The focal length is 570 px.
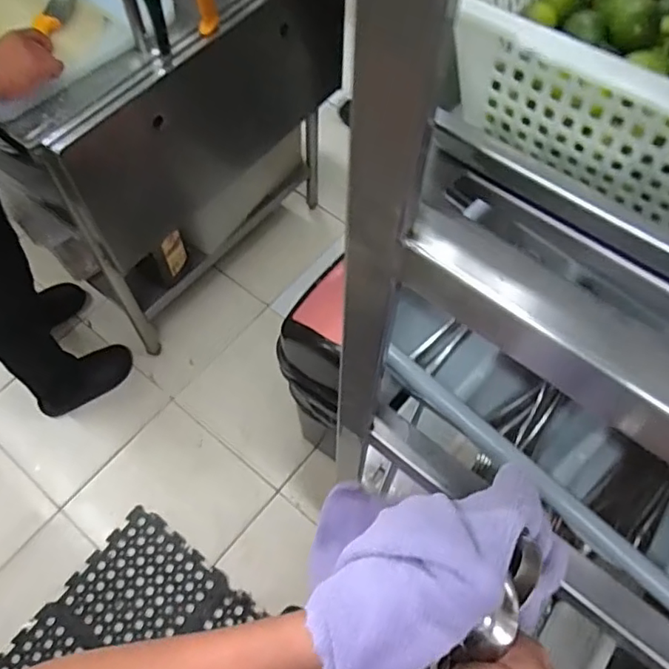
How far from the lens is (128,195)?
3.605ft

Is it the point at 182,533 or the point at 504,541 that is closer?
the point at 504,541

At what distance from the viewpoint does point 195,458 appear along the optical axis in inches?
59.60

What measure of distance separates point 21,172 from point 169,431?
74.5cm

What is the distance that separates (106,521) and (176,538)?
18.7cm

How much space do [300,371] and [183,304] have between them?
668 mm

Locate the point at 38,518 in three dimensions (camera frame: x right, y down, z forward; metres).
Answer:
(-0.769, 0.477, 1.440)

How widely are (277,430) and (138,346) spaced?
47.2 cm

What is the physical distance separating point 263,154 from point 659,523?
1230 millimetres

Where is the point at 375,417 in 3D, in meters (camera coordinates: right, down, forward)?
(0.045, 0.092, 0.626)

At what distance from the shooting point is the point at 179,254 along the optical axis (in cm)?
149.4

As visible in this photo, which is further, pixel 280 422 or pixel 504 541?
pixel 280 422

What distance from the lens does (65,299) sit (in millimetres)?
1674

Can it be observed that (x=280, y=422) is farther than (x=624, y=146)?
Yes

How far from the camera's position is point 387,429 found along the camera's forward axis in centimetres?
62.1

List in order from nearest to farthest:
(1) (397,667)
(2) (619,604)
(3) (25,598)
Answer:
(1) (397,667)
(2) (619,604)
(3) (25,598)

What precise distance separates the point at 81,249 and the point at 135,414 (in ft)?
1.534

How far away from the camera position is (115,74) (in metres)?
1.012

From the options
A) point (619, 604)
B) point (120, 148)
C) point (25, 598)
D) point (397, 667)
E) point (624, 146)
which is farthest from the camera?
point (25, 598)

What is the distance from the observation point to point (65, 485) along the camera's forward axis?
147.8 cm

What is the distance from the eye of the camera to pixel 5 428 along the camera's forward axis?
150.2 cm

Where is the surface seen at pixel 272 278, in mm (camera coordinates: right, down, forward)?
(-185, -165, 1706)

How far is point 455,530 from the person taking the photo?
37.2 cm
